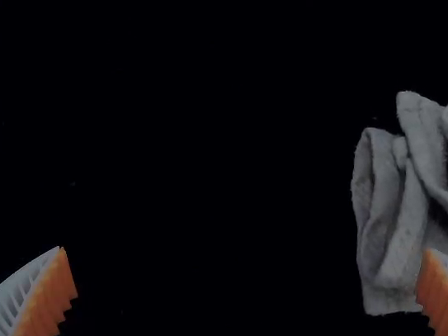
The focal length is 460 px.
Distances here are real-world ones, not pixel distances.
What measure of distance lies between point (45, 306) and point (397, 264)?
13.9 centimetres

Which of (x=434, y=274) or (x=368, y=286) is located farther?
(x=368, y=286)

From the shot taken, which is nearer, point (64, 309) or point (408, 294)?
point (64, 309)

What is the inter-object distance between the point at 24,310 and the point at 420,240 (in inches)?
6.16

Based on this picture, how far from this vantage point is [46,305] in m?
0.104

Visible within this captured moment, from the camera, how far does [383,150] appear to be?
0.650 ft

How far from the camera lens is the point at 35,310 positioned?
0.097 m

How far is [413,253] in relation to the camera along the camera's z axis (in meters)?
0.176

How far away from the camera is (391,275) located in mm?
174

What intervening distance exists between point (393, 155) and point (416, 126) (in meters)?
0.018

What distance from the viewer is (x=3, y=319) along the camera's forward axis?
0.090 m

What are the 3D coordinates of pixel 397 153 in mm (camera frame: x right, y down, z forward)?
(79, -7, 196)

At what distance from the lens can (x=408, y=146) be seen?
19.3cm

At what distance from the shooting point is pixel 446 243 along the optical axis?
17.9 centimetres

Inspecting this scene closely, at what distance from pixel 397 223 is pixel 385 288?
0.032 m

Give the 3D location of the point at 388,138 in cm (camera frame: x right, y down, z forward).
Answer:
(7.8, -1.5, 20.5)
